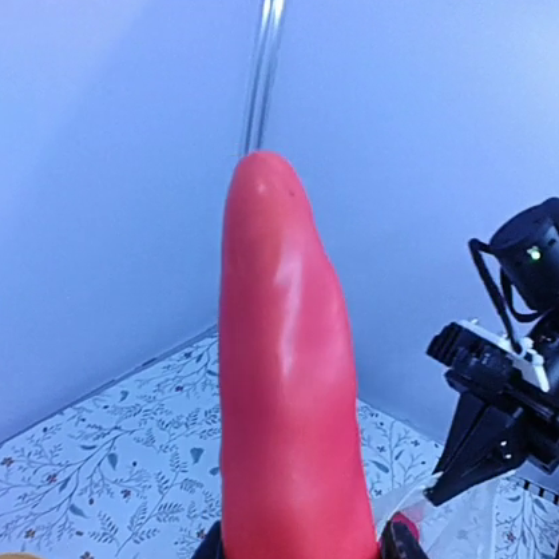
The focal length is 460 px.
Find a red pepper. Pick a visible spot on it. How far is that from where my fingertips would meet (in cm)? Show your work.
Where the fingertips would meet: at (310, 542), depth ≈ 9.4 cm
Red pepper: at (296, 523), depth ≈ 6.9 cm
Ahead = object depth − fingertip depth = 6.9 − 9.4 = -2.5 cm
Right of the fingertips ≈ -0.2 cm
Down from the fingertips ≈ -1.7 cm
Distance = √(ahead² + right² + down²) = √((-2.5)² + (-0.2)² + (-1.7)²) = 3.0 cm
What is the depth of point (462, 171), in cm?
60.5
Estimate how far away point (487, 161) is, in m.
0.580
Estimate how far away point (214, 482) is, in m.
0.568
